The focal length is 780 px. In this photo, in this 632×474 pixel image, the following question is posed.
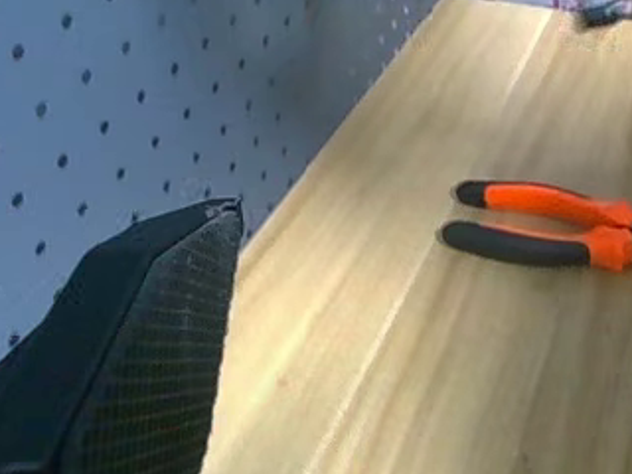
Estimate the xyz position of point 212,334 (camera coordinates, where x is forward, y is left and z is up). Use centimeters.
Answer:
(9.6, 1.2, -1.1)

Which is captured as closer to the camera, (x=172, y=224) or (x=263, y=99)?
(x=172, y=224)

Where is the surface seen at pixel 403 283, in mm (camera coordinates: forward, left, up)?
(398, -45, -23)

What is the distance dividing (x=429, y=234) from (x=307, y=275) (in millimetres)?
69

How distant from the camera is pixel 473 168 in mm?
453

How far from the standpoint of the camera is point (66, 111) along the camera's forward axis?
0.291 metres

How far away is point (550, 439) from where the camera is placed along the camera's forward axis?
0.327 m

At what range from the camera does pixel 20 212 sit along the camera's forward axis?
286mm

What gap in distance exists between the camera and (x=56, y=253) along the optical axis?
0.305 metres

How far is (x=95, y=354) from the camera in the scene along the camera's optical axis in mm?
70

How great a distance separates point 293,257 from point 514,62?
23.1cm

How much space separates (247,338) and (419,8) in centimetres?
30.5

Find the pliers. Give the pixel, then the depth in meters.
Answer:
(587, 234), 0.392 meters

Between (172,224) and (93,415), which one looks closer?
(93,415)

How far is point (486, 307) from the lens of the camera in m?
0.382

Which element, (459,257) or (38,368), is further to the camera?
(459,257)

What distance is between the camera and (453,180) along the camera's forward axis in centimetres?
44.8

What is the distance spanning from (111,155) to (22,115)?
0.154 feet
